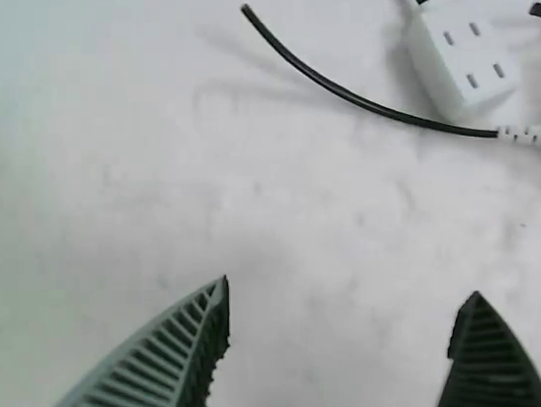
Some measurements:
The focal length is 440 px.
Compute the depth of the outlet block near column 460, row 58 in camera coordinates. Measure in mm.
191
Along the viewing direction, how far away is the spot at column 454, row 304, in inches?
7.5
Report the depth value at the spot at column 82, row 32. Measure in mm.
219
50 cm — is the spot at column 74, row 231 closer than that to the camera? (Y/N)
Y
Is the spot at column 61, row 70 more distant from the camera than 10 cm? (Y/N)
Y
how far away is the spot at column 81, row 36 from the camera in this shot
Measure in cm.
21.9
